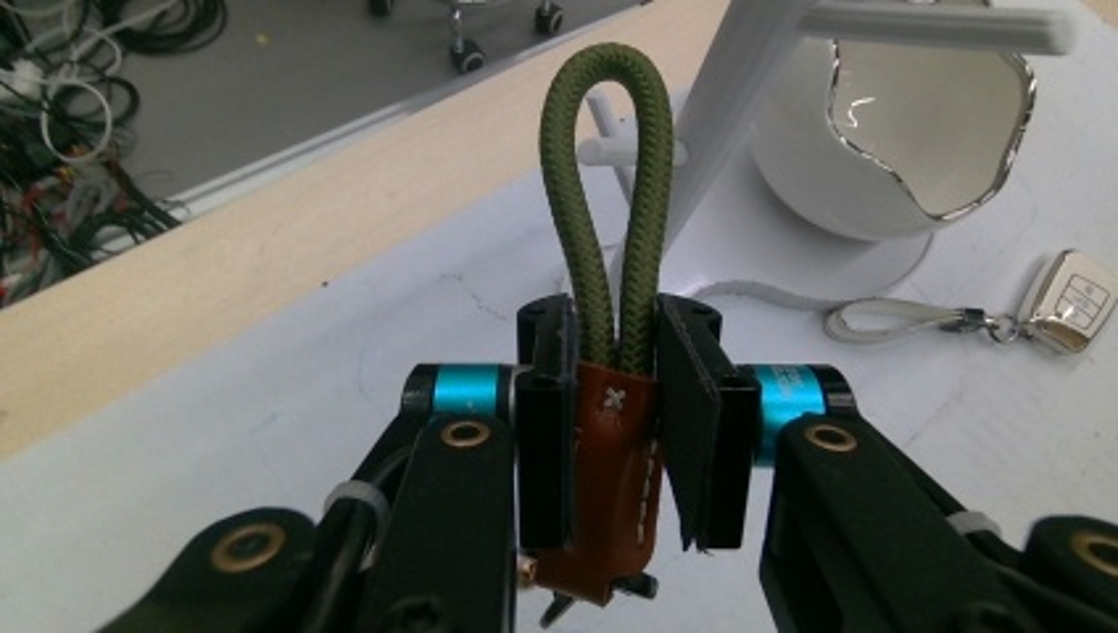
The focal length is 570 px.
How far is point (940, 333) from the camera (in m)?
0.320
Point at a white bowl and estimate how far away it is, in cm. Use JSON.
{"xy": [889, 125], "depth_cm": 32.8}
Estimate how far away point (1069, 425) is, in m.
0.308
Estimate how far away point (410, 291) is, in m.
0.292
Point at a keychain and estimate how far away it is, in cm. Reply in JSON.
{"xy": [1066, 309], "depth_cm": 31.7}
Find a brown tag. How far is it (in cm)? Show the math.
Position in the image: (618, 465)
Edge pixels: (586, 599), (633, 374)
Size in the image = √((633 − 586)² + (599 − 374)²) = 230 px
Actual size ≈ 3.8 cm
Distance = focal length × actual size ÷ size in the image = 570 × 3.8 ÷ 230 = 9.4 cm
